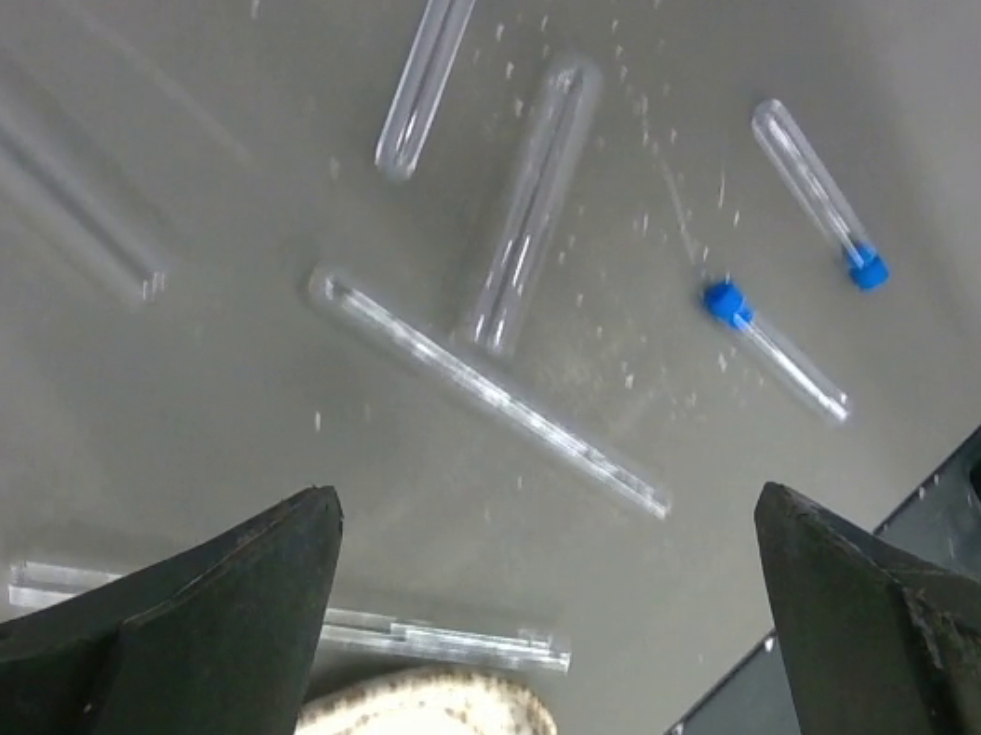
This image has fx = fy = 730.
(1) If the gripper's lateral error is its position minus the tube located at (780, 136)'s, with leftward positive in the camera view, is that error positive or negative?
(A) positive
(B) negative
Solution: A
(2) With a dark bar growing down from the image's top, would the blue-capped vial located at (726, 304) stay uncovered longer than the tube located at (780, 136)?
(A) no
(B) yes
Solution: B
